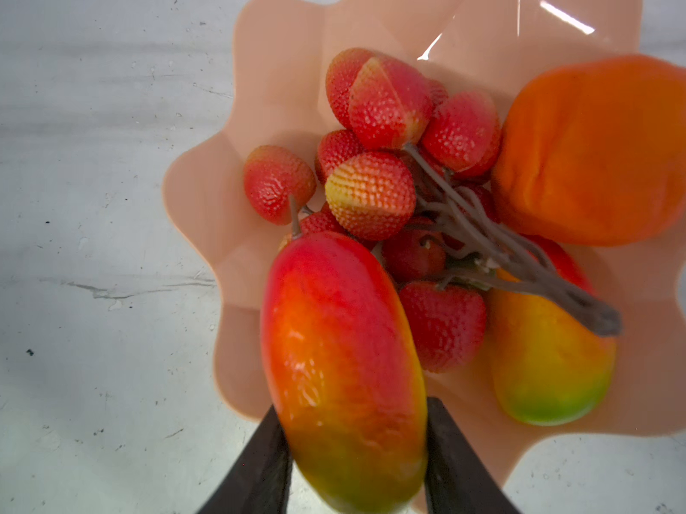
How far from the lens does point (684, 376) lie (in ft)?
0.35

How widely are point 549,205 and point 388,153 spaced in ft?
0.22

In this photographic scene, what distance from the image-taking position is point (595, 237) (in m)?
0.11

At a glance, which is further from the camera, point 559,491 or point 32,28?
point 32,28

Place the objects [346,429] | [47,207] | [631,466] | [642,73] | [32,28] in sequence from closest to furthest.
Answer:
[346,429]
[642,73]
[631,466]
[47,207]
[32,28]

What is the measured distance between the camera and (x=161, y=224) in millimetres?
220

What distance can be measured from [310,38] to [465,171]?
115 mm

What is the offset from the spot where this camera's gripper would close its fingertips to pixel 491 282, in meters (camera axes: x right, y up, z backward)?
(0.052, 0.039, -0.008)

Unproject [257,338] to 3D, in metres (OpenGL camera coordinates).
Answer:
(-0.043, -0.038, -0.149)

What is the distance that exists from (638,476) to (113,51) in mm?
462

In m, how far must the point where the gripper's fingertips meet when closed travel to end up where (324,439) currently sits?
0.03

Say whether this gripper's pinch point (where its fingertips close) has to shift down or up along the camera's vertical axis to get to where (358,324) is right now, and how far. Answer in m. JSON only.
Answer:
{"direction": "up", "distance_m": 0.031}

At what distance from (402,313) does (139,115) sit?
0.26 meters

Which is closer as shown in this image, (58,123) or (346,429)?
(346,429)

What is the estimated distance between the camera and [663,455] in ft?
0.51

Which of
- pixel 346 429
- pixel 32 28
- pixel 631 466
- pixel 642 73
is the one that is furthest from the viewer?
pixel 32 28

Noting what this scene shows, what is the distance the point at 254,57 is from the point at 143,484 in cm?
25.6

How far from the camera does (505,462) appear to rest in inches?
4.65

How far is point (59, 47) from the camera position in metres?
0.26

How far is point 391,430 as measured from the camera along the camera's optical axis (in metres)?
0.07

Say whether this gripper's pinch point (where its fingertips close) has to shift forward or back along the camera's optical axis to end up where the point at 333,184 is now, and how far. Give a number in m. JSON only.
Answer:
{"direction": "forward", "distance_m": 0.027}

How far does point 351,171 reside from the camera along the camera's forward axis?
119 millimetres

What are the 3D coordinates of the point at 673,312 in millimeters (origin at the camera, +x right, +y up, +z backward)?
(140, -22, -117)

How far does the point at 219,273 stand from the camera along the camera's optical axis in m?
0.15

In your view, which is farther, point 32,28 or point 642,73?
point 32,28

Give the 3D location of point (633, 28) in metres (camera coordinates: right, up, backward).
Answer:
(0.138, 0.102, -0.128)

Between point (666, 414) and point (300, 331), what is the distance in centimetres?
14.0
